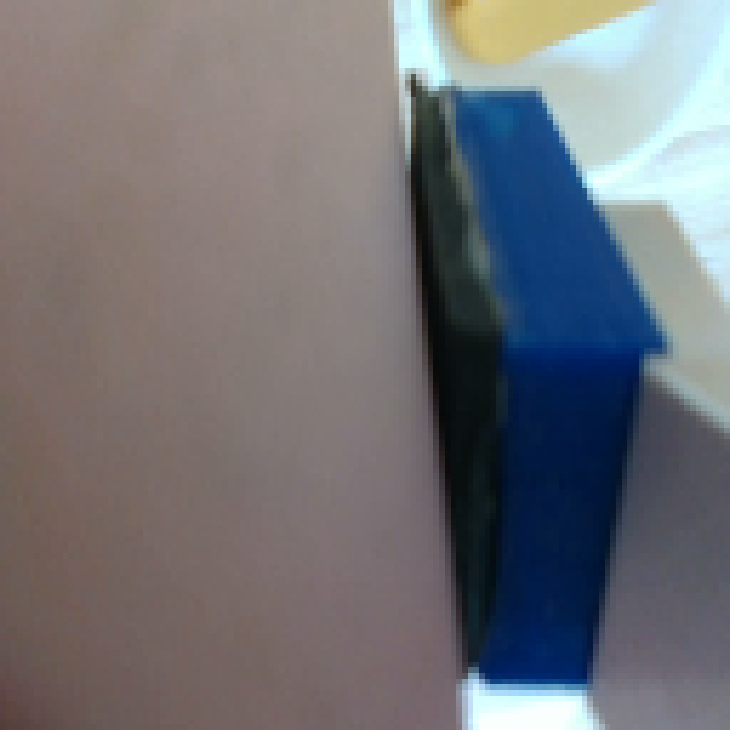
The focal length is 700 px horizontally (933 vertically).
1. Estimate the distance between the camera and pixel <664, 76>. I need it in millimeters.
Roughly 273 millimetres.
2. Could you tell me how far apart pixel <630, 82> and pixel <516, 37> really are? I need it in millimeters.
Roughly 48 millimetres.
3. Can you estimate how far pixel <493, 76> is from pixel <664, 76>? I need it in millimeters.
Roughly 72 millimetres.
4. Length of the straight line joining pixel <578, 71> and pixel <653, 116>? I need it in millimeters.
Roughly 36 millimetres.
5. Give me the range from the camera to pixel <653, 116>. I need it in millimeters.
Roughly 277 millimetres.
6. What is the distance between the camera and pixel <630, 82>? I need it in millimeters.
Roughly 261 millimetres.
